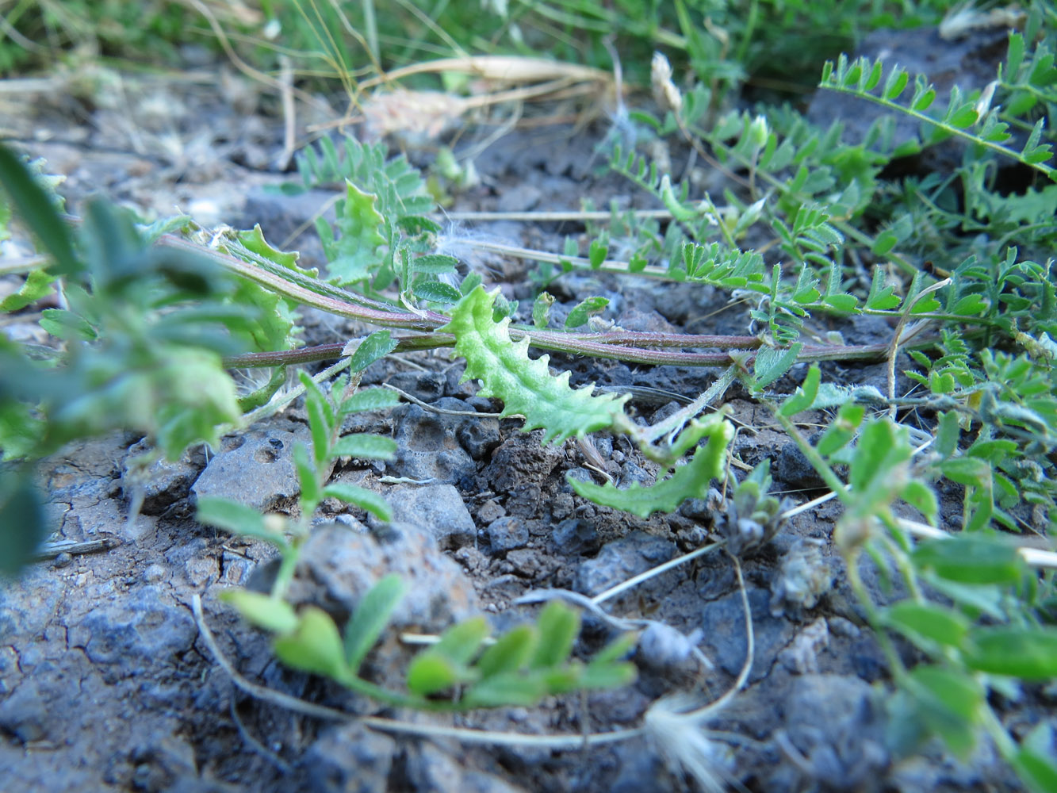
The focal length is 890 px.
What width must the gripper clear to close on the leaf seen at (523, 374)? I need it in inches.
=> 0.5 in
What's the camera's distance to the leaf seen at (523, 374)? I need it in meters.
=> 0.163 m
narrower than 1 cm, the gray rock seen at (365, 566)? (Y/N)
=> N
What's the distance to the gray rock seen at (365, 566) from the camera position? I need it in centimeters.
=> 12.5 cm
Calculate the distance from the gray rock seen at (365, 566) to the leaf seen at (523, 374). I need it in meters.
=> 0.052 m
